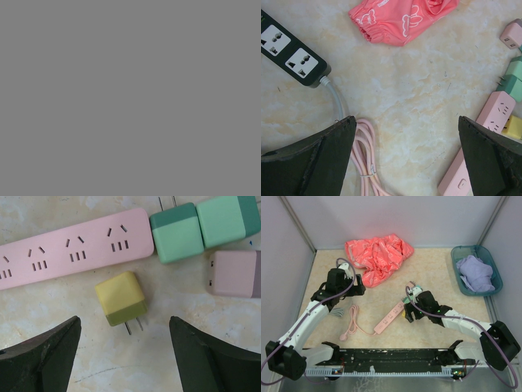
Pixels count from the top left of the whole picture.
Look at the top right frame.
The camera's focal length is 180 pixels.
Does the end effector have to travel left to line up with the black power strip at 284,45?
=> yes
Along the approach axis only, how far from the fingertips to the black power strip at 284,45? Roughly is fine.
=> Ignoring sideways offset, the black power strip at 284,45 is ahead of the fingertips along the approach axis by 14 centimeters.
